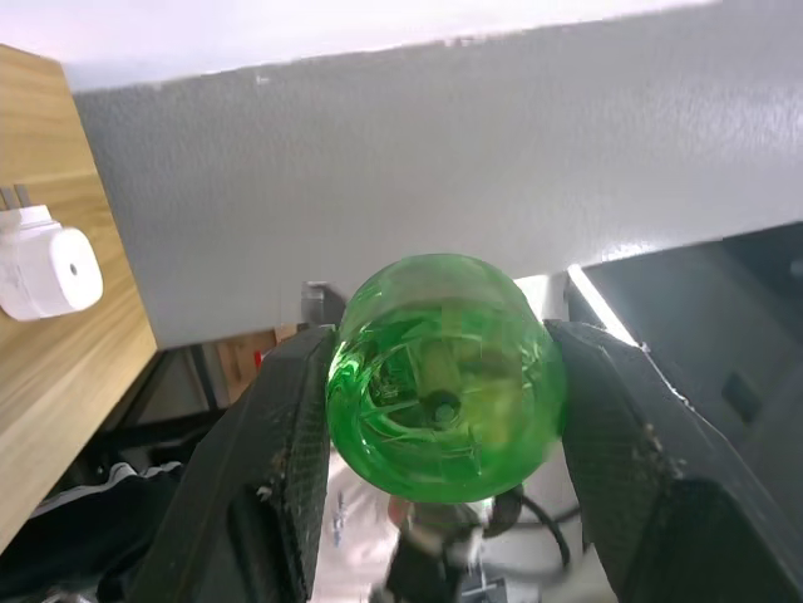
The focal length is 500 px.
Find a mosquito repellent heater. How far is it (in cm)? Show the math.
Position in the image: (44, 266)
Edges: (52, 217), (52, 317)
Size in pixels = 317 − 217 = 100 px
Real size ≈ 6.8 cm
Distance = focal length × real size / size in pixels = 500 × 6.8 / 100 = 34.0 cm
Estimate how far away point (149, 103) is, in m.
0.624
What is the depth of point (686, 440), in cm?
6.1
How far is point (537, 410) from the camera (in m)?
0.081
